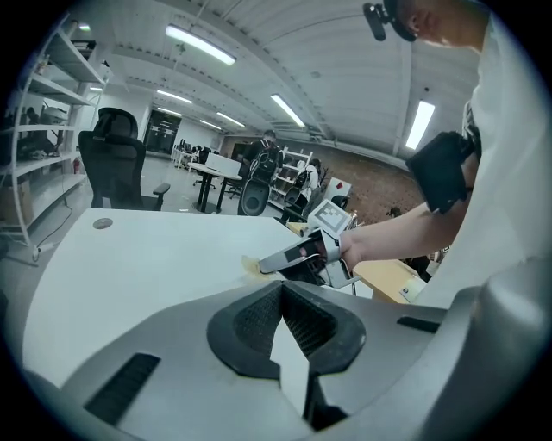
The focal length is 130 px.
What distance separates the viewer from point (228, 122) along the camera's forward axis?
4458 millimetres

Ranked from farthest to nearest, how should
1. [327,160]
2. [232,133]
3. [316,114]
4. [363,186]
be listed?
[232,133] → [327,160] → [363,186] → [316,114]

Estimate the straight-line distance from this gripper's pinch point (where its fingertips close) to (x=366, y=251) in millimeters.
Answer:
197

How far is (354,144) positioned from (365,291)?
436.4 cm

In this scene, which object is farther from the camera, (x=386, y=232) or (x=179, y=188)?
(x=179, y=188)

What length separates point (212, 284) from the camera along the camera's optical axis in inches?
8.73

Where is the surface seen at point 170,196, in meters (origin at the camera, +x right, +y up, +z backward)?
(-2.151, 0.447, -2.132)

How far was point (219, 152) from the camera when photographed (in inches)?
202.34

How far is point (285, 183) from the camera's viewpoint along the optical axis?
415.2 centimetres

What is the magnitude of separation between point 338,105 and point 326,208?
3210mm

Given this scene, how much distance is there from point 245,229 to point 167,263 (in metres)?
0.295

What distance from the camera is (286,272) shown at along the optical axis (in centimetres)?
23.5

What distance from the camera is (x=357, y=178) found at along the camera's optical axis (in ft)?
10.702

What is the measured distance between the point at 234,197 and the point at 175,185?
1616 mm

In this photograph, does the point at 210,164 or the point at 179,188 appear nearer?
the point at 210,164

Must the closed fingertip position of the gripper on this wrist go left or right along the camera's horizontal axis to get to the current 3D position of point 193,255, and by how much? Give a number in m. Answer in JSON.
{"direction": "left", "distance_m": 0.206}

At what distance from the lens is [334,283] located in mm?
201

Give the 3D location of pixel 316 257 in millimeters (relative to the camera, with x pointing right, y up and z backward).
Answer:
(68, -69, -222)

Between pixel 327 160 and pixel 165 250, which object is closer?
pixel 165 250

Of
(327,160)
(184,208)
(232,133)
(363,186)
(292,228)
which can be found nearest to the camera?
(292,228)

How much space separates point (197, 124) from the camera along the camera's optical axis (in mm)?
4229

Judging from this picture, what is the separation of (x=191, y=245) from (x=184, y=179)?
4.410 meters

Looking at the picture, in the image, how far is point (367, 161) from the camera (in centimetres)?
310.0

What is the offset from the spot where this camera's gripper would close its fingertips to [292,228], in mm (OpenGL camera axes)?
(75, -3, -654)

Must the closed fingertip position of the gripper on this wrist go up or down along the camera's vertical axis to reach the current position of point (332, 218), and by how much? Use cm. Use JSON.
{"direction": "up", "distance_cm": 5.5}

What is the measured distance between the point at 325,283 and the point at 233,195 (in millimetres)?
3790

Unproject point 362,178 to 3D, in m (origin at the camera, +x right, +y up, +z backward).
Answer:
(2.339, 1.134, -3.183)
